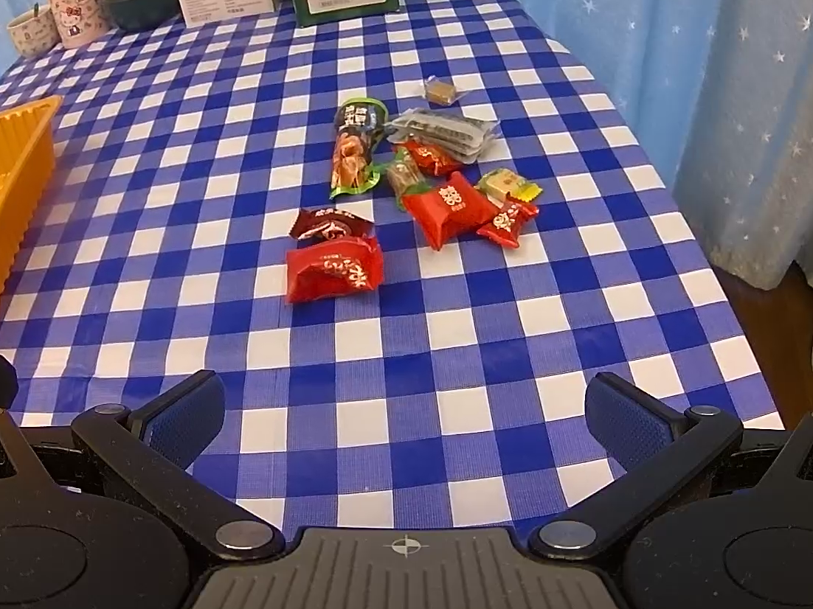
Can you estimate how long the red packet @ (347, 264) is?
approx. 2.4 inches
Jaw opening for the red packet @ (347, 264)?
approx. 1.4 inches
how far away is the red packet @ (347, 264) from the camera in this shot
approx. 13.5 inches
